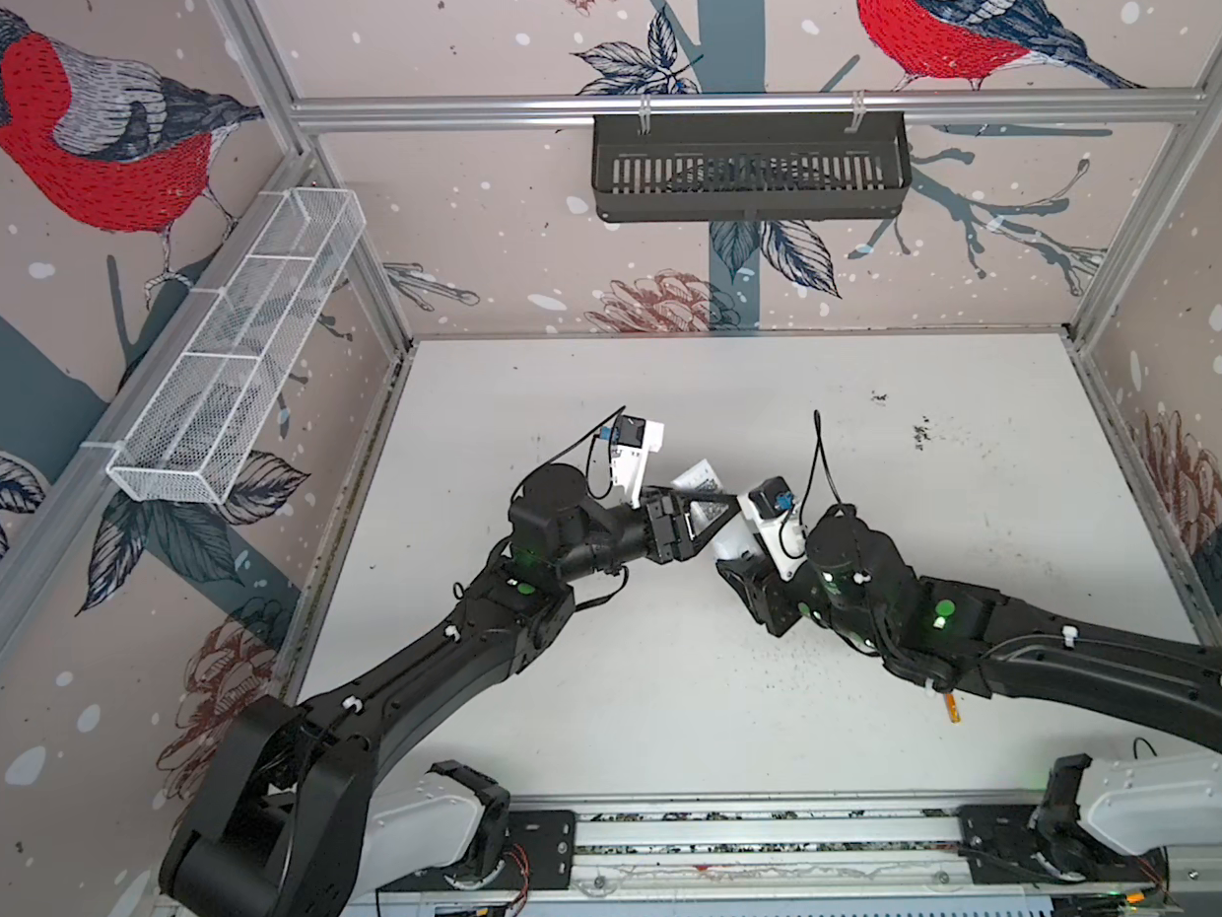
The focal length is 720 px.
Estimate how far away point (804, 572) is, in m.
0.68
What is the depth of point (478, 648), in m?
0.56
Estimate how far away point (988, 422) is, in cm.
111.6
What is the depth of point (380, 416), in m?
1.22
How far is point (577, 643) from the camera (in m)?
0.90
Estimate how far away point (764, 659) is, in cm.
88.2
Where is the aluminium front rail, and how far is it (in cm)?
(680, 852), 76.1 cm
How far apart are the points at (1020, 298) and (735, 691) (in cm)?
81.5
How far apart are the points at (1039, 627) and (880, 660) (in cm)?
37.5
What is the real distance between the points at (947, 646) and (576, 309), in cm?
89.2
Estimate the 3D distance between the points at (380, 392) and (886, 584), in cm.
99.1
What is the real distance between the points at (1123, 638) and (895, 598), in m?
0.16
